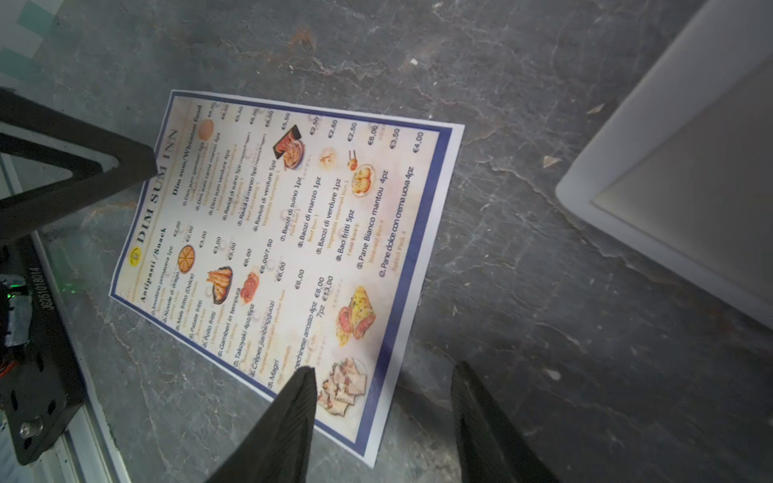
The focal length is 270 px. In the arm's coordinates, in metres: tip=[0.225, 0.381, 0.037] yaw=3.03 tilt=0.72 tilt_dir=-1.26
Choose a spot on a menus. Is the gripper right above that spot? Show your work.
Menus: at (275, 257)
Spot straight below the gripper: (400, 368)
Offset right in the image ≈ -0.071 m
Offset up in the image ≈ 0.047 m
Image right, in the arm's axes = (cos(yaw), sin(yaw)) = (cos(3.03), sin(3.03)) = (-0.994, 0.111)
Image up, in the arm's axes = (-sin(yaw), cos(yaw)) = (-0.111, -0.994)
Move = offset right × image right + offset up × image up = -0.071 × (-0.994, 0.111) + 0.047 × (-0.111, -0.994) = (0.065, -0.055) m
Target = tip + move = (0.225, 0.381) + (0.065, -0.055) = (0.290, 0.326) m
Distance to move = √(0.065² + (-0.055)²) = 0.085 m
Lined up (within 0.02 m)? 0.085 ≥ 0.02, so no
